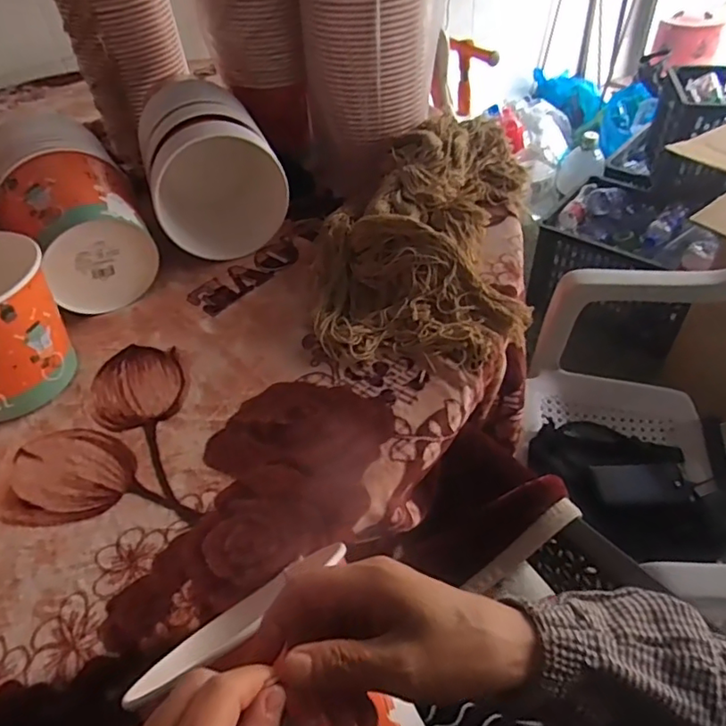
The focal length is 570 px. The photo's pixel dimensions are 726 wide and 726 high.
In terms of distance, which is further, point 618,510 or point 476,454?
point 618,510

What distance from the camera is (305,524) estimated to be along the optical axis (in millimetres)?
483

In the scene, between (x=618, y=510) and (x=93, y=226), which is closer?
(x=93, y=226)

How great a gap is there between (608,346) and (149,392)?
1.428 m

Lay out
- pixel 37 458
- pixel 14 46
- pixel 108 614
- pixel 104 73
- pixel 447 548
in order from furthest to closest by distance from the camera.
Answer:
pixel 14 46 → pixel 104 73 → pixel 447 548 → pixel 37 458 → pixel 108 614

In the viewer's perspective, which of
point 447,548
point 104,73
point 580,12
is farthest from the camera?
point 580,12

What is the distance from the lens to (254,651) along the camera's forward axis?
10.98 inches

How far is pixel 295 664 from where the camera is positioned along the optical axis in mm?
257

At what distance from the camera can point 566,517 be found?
1.853 feet

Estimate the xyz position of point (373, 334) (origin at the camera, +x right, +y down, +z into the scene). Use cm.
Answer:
(1.1, -3.2, 62.3)

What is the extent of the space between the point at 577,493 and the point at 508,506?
15.22 inches

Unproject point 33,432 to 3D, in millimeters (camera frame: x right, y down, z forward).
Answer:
(-335, 70, 577)

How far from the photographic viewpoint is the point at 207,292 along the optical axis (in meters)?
0.715

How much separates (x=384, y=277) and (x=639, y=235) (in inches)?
47.86

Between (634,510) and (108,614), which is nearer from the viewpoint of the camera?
(108,614)

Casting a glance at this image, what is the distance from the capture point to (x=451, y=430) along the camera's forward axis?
0.561 m

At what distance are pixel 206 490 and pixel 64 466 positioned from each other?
5.81 inches

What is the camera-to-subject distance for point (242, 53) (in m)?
0.809

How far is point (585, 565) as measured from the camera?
0.547m

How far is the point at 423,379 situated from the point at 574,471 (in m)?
0.462

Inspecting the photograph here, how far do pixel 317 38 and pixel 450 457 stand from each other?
56.5cm

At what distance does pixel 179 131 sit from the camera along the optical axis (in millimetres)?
704

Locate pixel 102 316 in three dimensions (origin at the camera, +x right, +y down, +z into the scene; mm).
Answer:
(-321, -58, 699)
